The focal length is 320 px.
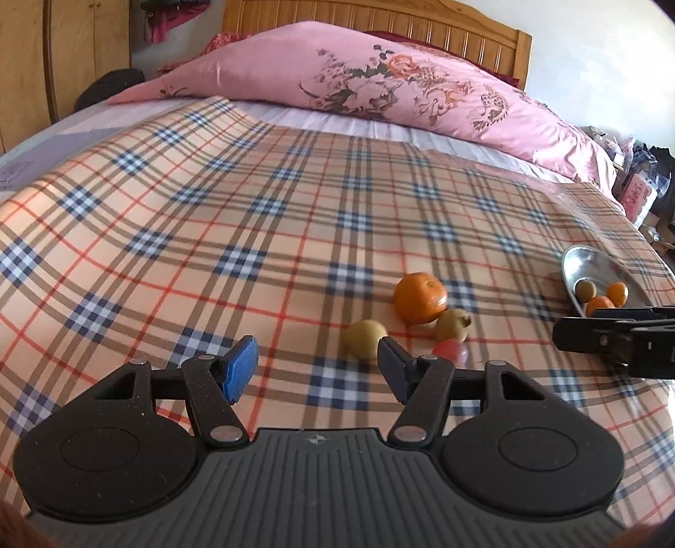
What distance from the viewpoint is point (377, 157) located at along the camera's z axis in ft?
1.608

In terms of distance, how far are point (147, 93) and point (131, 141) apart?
1.925ft

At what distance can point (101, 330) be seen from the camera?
0.640 feet

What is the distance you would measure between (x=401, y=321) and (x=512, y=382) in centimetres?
16.8

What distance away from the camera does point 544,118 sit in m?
0.762

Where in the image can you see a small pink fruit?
(450,353)

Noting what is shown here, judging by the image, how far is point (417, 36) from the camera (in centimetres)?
144.1

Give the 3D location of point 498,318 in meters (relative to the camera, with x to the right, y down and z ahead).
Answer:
(0.160, 0.047, 0.250)

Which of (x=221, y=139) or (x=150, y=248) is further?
(x=221, y=139)

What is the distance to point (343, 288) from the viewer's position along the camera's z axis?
26.5cm

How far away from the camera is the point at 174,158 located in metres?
0.385

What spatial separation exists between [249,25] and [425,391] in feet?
7.072

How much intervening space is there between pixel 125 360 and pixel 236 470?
0.605 ft

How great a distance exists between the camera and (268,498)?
4.2 cm

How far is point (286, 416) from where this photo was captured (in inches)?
6.97

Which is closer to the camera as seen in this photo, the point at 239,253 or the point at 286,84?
the point at 239,253

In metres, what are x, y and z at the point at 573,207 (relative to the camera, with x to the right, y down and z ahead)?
(0.503, -0.118, 0.466)

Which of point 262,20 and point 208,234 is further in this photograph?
point 262,20
